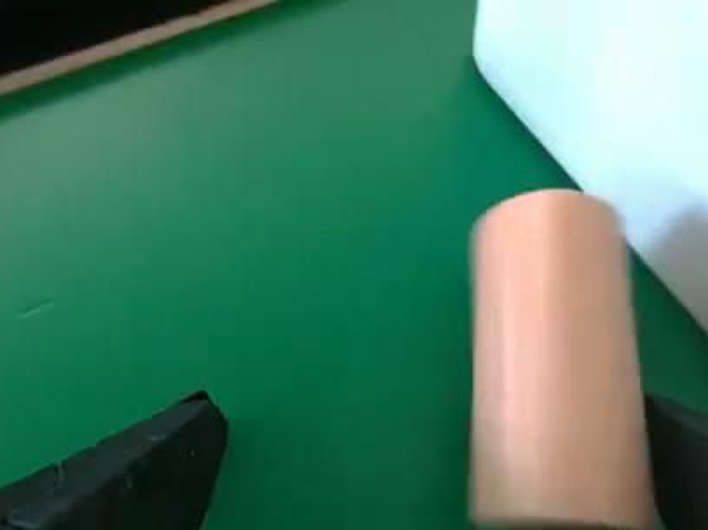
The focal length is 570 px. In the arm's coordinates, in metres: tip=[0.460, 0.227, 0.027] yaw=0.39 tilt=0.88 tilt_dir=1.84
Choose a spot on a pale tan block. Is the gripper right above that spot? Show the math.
Pale tan block: at (558, 356)
Where the gripper would land: (427, 425)
Gap right in the image ≈ 0.015 m
Gap up in the image ≈ 0.002 m
Image right, in the arm's axes = (cos(yaw), sin(yaw)) = (cos(0.39), sin(0.39)) = (0.925, 0.380)
Image up, in the arm's axes = (-sin(yaw), cos(yaw)) = (-0.380, 0.925)
Move = gap right * image right + gap up * image up = 0.015 * (0.925, 0.380) + 0.002 * (-0.380, 0.925) = (0.013, 0.008) m
Target = tip + move = (0.460, 0.227) + (0.013, 0.008) = (0.473, 0.235) m
Length of the move = sqrt(0.013^2 + 0.008^2) = 0.015 m
Lined up (within 0.02 m)? 0.015 < 0.02, so yes
